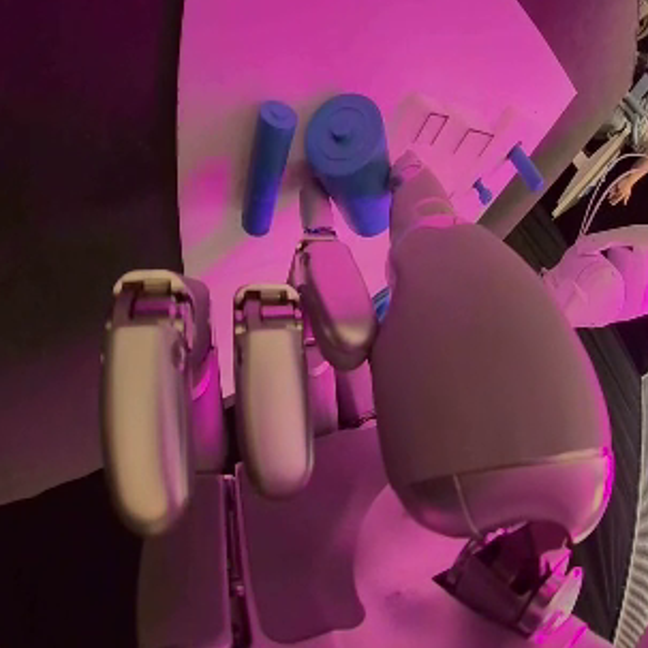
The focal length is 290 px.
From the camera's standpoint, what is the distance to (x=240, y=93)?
0.086 meters

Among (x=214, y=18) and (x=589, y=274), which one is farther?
(x=589, y=274)

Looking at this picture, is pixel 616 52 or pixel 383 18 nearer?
pixel 383 18

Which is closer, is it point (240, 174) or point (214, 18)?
point (214, 18)

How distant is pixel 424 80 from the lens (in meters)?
0.117

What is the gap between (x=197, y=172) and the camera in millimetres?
103

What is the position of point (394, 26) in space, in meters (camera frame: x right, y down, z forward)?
(0.025, -0.095, 0.087)

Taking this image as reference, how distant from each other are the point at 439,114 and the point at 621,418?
2.466m

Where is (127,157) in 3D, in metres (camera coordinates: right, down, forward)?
(-0.074, -0.044, 0.087)

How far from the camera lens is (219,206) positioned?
0.401ft

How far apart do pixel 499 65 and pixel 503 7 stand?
3.9 centimetres

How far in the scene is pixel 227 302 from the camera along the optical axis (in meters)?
0.187

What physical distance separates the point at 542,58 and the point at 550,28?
24mm

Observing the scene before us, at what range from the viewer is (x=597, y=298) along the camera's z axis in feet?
0.889

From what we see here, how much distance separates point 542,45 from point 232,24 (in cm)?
21.3

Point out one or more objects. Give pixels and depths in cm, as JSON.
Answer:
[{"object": "blue bar", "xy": [268, 165], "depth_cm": 10.0}]

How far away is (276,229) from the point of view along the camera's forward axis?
158 mm

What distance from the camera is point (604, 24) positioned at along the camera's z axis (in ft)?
0.401
